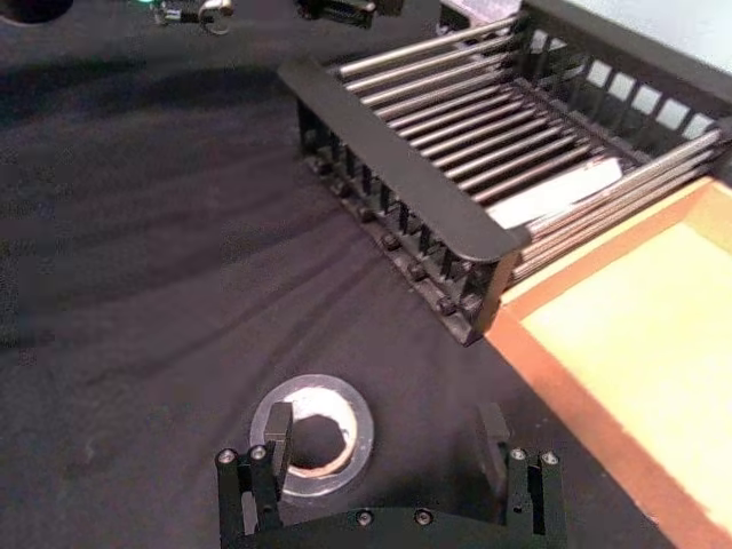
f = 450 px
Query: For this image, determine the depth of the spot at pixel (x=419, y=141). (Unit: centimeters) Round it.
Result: 38 cm.
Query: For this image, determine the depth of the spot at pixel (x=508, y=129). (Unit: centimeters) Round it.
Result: 41 cm.
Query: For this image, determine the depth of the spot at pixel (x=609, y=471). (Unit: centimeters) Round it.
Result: 23 cm.
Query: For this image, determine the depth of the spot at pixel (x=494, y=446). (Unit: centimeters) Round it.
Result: 16 cm.
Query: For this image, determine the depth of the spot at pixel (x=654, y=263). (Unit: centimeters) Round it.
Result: 31 cm.
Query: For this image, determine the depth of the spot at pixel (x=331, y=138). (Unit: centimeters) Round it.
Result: 36 cm.
